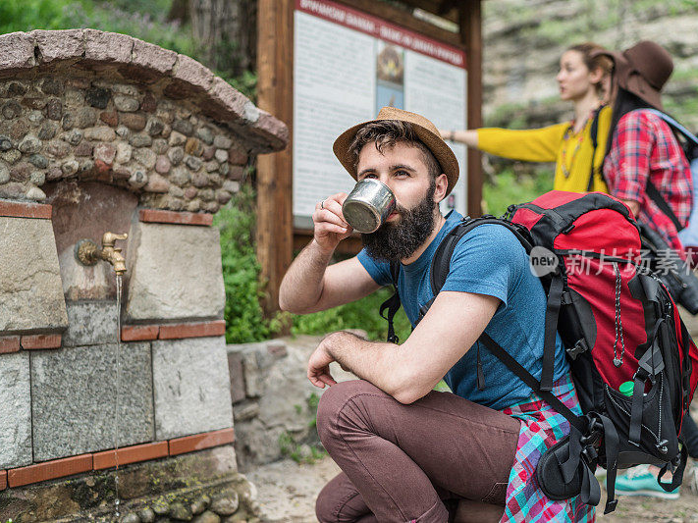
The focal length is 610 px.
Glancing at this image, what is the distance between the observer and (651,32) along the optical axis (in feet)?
38.5

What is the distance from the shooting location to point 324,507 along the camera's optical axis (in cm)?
254

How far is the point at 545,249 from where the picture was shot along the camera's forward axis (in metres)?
2.19

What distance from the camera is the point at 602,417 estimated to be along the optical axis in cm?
215

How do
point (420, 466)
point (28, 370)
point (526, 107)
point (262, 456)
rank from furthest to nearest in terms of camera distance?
point (526, 107)
point (262, 456)
point (28, 370)
point (420, 466)

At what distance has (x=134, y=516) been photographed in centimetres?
290

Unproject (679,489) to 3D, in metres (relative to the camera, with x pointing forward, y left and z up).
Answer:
(3.76, -2.05, -1.41)

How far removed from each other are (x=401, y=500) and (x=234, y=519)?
1510 millimetres

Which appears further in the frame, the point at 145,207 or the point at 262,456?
the point at 262,456

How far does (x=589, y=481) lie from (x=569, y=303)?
610 millimetres

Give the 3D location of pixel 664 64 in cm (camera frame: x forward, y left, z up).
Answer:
(356, -185, 116)

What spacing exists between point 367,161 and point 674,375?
1.39m

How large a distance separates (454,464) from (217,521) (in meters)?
1.60

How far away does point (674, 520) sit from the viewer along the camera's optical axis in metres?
3.37

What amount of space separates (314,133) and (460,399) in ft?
9.64

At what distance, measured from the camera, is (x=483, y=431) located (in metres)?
2.12

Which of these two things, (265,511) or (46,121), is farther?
(265,511)

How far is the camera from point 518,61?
1267cm

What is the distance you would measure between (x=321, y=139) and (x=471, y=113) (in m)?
2.00

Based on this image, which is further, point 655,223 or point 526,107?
point 526,107

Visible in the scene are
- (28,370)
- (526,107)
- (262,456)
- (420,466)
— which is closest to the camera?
(420,466)

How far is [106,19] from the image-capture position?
21.4ft

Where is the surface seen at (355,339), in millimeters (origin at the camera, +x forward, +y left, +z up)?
(2279, -26, -290)
